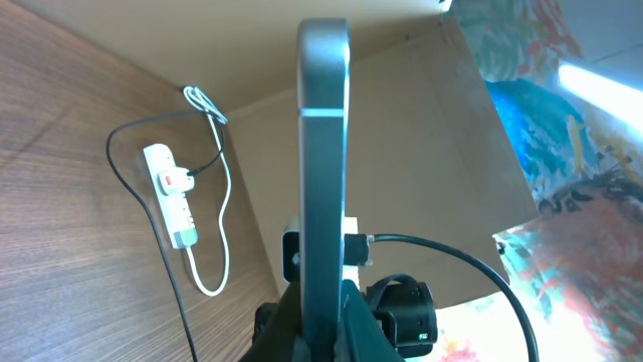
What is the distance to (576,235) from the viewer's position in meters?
2.11

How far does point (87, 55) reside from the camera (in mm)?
555

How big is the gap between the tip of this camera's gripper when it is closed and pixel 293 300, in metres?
0.02

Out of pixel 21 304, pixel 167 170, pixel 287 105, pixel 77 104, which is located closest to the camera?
pixel 21 304

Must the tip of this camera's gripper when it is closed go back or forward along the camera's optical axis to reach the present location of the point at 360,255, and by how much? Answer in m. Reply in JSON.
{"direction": "forward", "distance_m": 0.137}

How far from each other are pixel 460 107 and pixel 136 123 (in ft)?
2.66

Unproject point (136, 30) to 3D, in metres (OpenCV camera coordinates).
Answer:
(-0.342, -0.277, 0.592)

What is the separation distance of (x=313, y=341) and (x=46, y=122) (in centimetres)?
53.6

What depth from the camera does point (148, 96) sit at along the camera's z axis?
68.8 cm

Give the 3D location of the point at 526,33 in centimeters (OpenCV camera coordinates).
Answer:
(141.9, -102.5, 223.1)

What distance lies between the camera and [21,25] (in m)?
0.45

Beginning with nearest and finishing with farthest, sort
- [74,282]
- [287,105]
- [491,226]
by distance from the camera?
[74,282] < [491,226] < [287,105]

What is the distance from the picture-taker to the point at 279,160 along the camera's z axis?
1016 mm

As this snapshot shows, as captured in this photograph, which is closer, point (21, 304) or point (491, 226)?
point (21, 304)

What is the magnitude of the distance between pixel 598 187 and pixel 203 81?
2473 mm

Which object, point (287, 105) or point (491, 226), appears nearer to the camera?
point (491, 226)

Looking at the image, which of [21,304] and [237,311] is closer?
[21,304]

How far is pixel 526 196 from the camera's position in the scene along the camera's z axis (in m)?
0.87

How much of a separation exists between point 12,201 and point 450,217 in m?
0.90

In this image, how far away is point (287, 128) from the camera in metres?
1.01

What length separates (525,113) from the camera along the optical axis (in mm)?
2205

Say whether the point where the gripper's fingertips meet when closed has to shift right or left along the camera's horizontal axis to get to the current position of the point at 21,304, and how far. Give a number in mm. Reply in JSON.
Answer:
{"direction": "left", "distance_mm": 315}

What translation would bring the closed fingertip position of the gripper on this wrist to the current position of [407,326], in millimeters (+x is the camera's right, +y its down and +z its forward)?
(77, 95, 194)

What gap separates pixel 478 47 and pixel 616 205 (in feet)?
4.50

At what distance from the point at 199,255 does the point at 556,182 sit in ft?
7.70

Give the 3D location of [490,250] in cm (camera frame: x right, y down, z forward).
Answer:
(45.9, 18.8, 88.1)

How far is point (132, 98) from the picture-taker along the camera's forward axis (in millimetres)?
633
